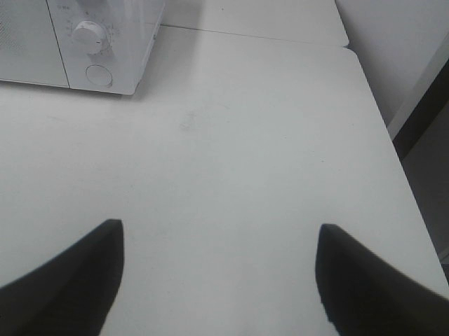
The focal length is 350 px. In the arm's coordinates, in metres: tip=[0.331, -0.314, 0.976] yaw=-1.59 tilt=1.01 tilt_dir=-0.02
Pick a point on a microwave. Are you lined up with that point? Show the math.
Microwave: pixel (85, 45)
Where the gripper would land if lowered straight down: below the image
Gap right in the image ≈ -0.165 m
Gap up in the image ≈ 0.330 m
Image right, in the arm's axes = (cos(yaw), sin(yaw)) = (cos(-1.59), sin(-1.59)) = (-0.019, -1.000)
Image up, in the arm's axes = (-sin(yaw), cos(yaw)) = (1.000, -0.019)
Move = gap right * image right + gap up * image up = -0.165 * (-0.019, -1.000) + 0.330 * (1.000, -0.019) = (0.333, 0.159) m
New position = tip + move = (0.331, -0.314) + (0.333, 0.159) = (0.664, -0.155) m
Length of the move = sqrt(0.333^2 + 0.159^2) = 0.369 m
Lined up (within 0.02 m)? 0.369 >= 0.02, so no
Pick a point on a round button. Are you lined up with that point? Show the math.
Round button: pixel (99, 75)
Where the gripper would land if lowered straight down: below the image
Gap right in the image ≈ -0.165 m
Gap up in the image ≈ 0.341 m
Image right, in the arm's axes = (cos(yaw), sin(yaw)) = (cos(-1.59), sin(-1.59)) = (-0.019, -1.000)
Image up, in the arm's axes = (-sin(yaw), cos(yaw)) = (1.000, -0.019)
Move = gap right * image right + gap up * image up = -0.165 * (-0.019, -1.000) + 0.341 * (1.000, -0.019) = (0.344, 0.159) m
New position = tip + move = (0.331, -0.314) + (0.344, 0.159) = (0.675, -0.155) m
Length of the move = sqrt(0.344^2 + 0.159^2) = 0.379 m
Lined up (within 0.02 m)? 0.379 >= 0.02, so no
